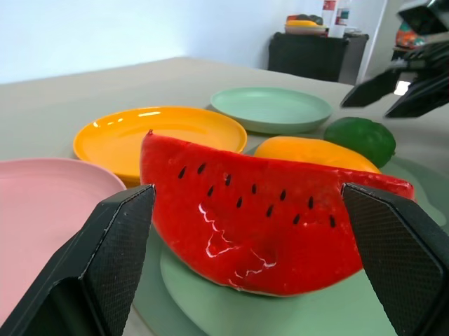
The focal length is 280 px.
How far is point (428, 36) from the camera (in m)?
0.272
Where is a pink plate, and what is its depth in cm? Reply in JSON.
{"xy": [49, 195], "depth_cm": 23.7}
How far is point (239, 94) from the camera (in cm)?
52.8
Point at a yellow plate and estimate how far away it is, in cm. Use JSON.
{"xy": [108, 143], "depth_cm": 32.8}
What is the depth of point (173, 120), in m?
0.392
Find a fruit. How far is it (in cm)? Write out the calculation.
Location: (257, 224)
Endpoints: (254, 291), (279, 160)
Apparent span = √((279 − 254)² + (291 − 160)²) = 133 px
Actual span ≈ 7.3 cm
Distance = focal length × actual span ÷ apparent span = 280 × 7.3 ÷ 133 = 15.4 cm
